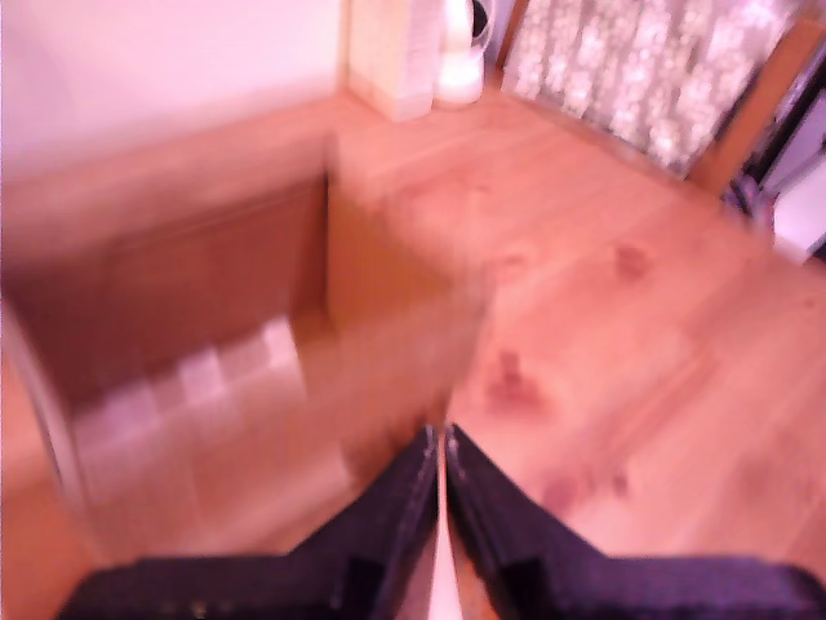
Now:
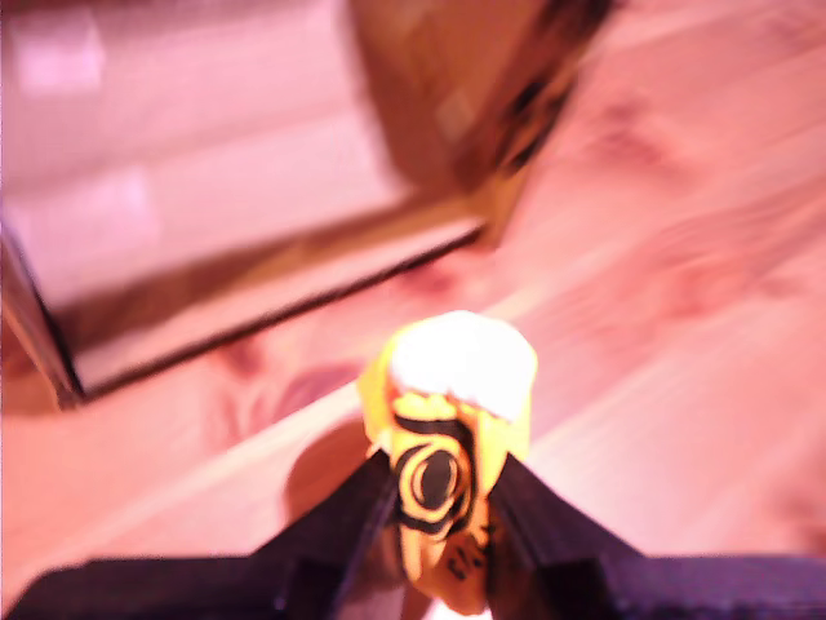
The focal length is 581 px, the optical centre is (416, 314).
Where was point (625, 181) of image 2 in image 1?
[509, 420]
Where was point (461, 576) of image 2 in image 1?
moved
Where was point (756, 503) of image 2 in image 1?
out of view
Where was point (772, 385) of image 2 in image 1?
hidden
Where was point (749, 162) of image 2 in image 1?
[597, 385]
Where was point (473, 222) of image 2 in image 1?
hidden
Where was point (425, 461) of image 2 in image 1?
out of view
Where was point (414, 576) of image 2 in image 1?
moved
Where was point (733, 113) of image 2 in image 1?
[587, 343]
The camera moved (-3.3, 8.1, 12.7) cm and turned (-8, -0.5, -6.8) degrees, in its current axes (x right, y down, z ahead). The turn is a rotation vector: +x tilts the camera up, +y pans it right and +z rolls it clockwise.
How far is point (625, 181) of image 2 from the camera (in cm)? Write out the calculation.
Match in image 1: (509, 420)
Lens distortion: small
With the camera's turn undone = (509, 420) rotated by (8, 0.5, 6.8) degrees = (504, 348)
Disparity in y = 348 − 181 = 167 px
Pixels from centre = 348 − 314 = 34 px
Depth = (focal length × move down − pixels from centre × move ahead) / disparity = (581 × 8.1 − 34 × 12.7) / 167 = (4706.1 − 431.8) / 167 = 4274.3 / 167 = 25.6 cm
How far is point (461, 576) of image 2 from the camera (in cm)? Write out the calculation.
Match in image 1: it moved, so can't triangulate
Depth ≈ 9.7 cm
